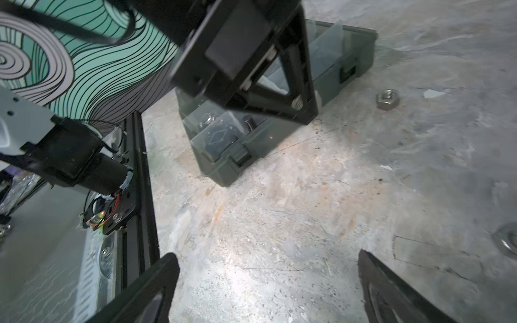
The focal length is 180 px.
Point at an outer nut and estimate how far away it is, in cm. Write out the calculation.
Pixel: (388, 99)
Opposite edges: (388, 89), (388, 110)
Apparent span = 110 − 89 = 21 px
Actual span ≈ 2.7 cm
Depth = focal length × actual span ÷ apparent span = 180 × 2.7 ÷ 21 = 23.1 cm
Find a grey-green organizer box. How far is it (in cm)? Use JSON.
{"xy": [245, 145], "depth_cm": 23.9}
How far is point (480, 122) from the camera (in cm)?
18.4
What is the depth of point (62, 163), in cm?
26.8
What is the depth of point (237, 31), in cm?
7.1
